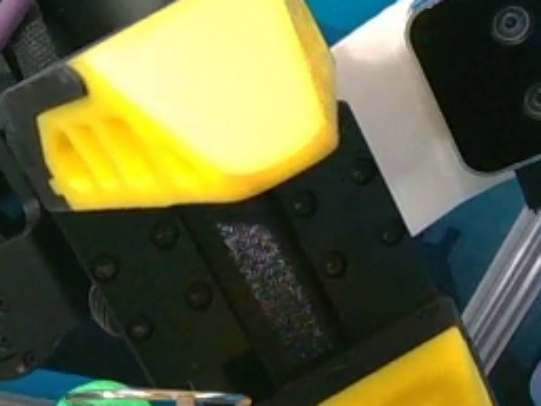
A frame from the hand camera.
Question: I'd like the distance from the camera to the point at (x=387, y=161). Give it in centimeters.
Answer: roughly 20.0 cm

Question: Based on this photo, what's the distance between the point at (x=387, y=161) and the point at (x=161, y=125) in centimeters?
Answer: roughly 9.9 cm

Question: Which is farther from the spot the photo was taken from, the point at (x=161, y=125) or the point at (x=504, y=333)?
Answer: the point at (x=504, y=333)

Question: What's the distance between the point at (x=415, y=402) and the point at (x=330, y=297) in centimeters?
Answer: roughly 3.5 cm

